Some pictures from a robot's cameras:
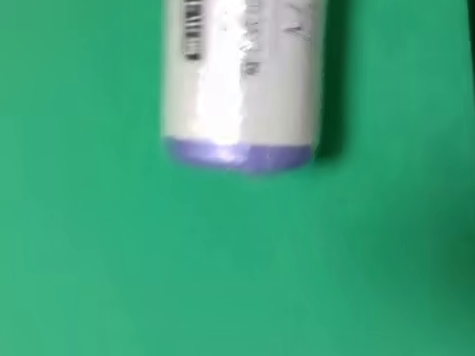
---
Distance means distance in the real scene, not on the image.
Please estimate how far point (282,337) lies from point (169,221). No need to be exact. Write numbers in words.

seven centimetres

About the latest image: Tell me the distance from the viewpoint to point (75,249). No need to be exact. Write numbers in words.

thirty-six centimetres

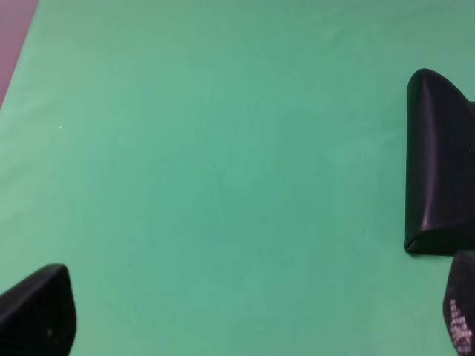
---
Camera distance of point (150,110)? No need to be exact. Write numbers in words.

forty-four centimetres

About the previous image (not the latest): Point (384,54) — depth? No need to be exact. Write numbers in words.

thirty-four centimetres

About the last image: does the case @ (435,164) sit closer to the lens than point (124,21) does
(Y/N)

Y

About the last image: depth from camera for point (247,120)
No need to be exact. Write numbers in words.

forty-three centimetres

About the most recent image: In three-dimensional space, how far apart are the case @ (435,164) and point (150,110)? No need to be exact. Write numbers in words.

twenty-six centimetres

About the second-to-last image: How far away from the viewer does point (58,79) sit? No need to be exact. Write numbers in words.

thirty-four centimetres

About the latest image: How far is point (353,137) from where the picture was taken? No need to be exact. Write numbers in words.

forty-two centimetres

